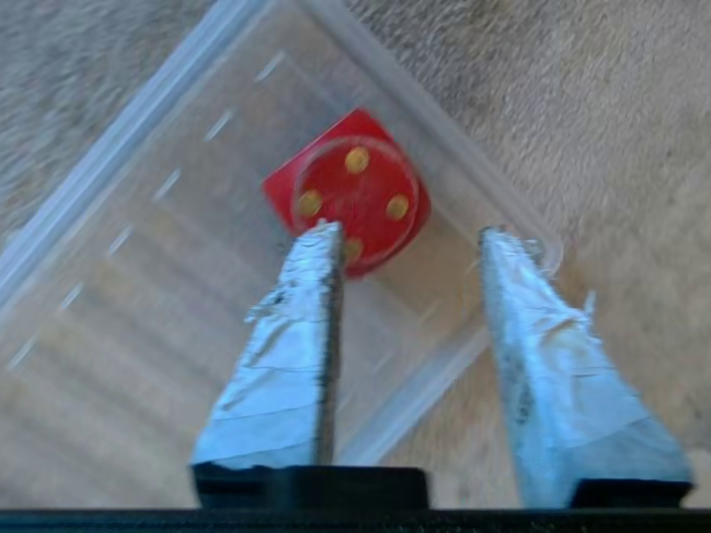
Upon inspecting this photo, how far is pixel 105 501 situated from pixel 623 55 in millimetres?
338

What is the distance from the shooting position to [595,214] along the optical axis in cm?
25.0

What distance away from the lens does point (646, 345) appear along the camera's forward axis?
0.888 feet

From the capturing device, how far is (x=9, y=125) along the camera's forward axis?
0.661 feet

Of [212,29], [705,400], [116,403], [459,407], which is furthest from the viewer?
[705,400]

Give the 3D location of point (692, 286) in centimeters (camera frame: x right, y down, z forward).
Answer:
(19.7, 1.1, 26.9)

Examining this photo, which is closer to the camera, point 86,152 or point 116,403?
point 86,152

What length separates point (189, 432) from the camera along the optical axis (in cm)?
23.6

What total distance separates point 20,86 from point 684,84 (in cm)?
31.6

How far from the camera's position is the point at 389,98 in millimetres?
219

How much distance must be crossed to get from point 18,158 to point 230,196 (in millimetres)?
88

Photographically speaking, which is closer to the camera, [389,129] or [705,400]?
[389,129]

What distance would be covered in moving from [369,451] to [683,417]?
199 mm

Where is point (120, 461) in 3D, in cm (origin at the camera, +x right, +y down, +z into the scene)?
(-11.4, 9.5, 23.4)

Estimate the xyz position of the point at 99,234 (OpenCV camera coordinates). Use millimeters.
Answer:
(-112, -14, 212)

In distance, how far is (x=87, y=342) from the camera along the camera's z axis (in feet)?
0.724

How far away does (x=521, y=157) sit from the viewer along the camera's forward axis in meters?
0.237

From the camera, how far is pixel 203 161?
0.213 metres

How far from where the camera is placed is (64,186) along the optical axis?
207mm

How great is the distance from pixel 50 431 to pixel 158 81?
16.8cm

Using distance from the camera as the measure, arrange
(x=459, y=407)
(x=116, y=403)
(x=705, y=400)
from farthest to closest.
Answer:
(x=705, y=400), (x=459, y=407), (x=116, y=403)

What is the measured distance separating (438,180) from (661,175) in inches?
5.07

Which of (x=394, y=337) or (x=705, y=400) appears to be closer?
(x=394, y=337)
